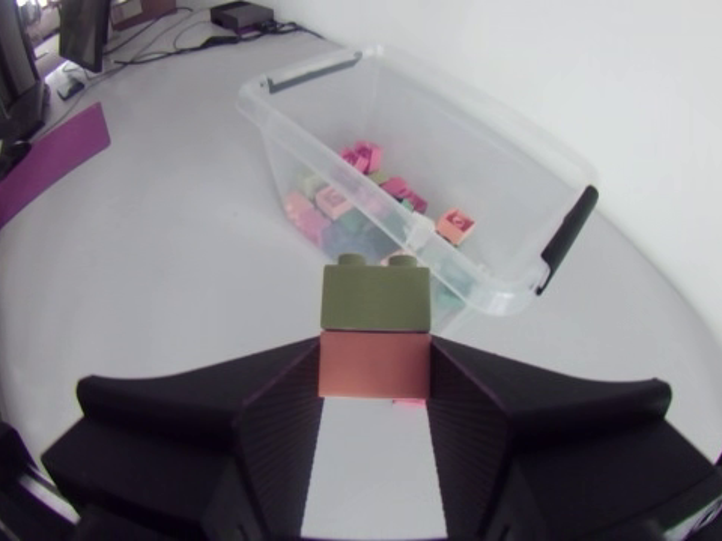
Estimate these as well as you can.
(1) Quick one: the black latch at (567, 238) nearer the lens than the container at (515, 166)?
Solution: yep
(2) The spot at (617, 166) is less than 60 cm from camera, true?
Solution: yep
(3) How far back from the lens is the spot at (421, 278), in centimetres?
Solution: 9.3 cm
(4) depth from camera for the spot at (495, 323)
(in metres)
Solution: 0.349 m
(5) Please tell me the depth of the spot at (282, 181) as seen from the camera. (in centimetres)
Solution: 32.7 cm
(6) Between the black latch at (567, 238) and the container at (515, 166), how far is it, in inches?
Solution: 5.1 in
